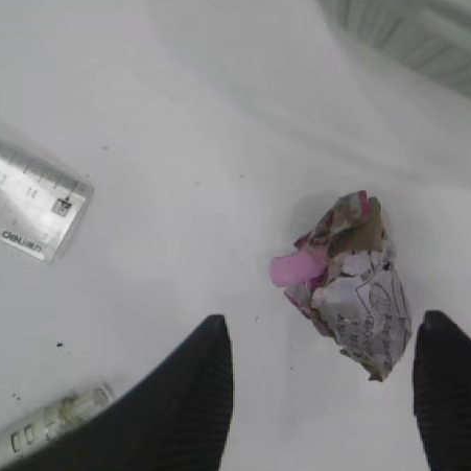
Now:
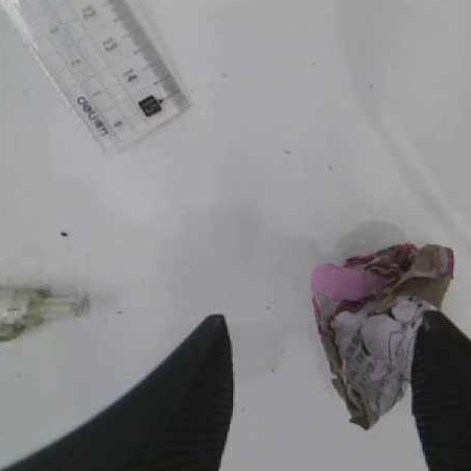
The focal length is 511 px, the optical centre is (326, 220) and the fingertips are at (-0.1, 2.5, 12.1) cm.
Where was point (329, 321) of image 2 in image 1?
[309, 303]
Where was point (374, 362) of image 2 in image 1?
[370, 318]
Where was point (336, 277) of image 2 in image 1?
[288, 266]
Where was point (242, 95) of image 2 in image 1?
[131, 154]
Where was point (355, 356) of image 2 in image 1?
[349, 321]
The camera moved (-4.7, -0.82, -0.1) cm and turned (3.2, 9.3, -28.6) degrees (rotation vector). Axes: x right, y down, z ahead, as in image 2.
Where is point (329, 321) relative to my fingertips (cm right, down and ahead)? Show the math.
Same point in image 1: (309, 303)
Lens distortion: small
With the camera's turn undone = (309, 303) rotated by (-3.2, -9.3, 28.6) degrees = (181, 294)
Parallax in x = 181 - 329 = -148 px
Pixels from centre = 181 - 326 = -145 px
Depth = (focal length * move right - pixels from centre * move ahead) / parallax = (511 * (-4.7) - (-145) * (-0.1)) / (-148) = (-2401.7 - 14.5) / (-148) = -2416.2 / (-148) = 16.3 cm
Right of the camera = (x - centre x) * depth / focal length = (329 - 326) * 16.3 / 511 = 0.1 cm
Down from the camera = (y - centre y) * depth / focal length = (321 - 220) * 16.3 / 511 = 3.2 cm
Offset = (right, down, depth) - fingertips = (0.1, 3.2, 16.3) - (-0.1, 2.5, 12.1) = (0.2, 0.7, 4.2) cm
Would closing now pinch that exact spot? no
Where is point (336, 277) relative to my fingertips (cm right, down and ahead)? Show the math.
Same point in image 1: (288, 266)
Lens distortion: small
With the camera's turn undone = (288, 266) rotated by (-3.2, -9.3, 28.6) degrees = (180, 250)
Parallax in x = 180 - 336 = -156 px
Pixels from centre = 180 - 326 = -146 px
Depth = (focal length * move right - pixels from centre * move ahead) / parallax = (511 * (-4.7) - (-146) * (-0.1)) / (-156) = (-2401.7 - 14.6) / (-156) = -2416.3 / (-156) = 15.5 cm
Right of the camera = (x - centre x) * depth / focal length = (336 - 326) * 15.5 / 511 = 0.3 cm
Down from the camera = (y - centre y) * depth / focal length = (277 - 220) * 15.5 / 511 = 1.7 cm
Offset = (right, down, depth) - fingertips = (0.3, 1.7, 15.5) - (-0.1, 2.5, 12.1) = (0.4, -0.8, 3.4) cm
Would closing now pinch that exact spot? no
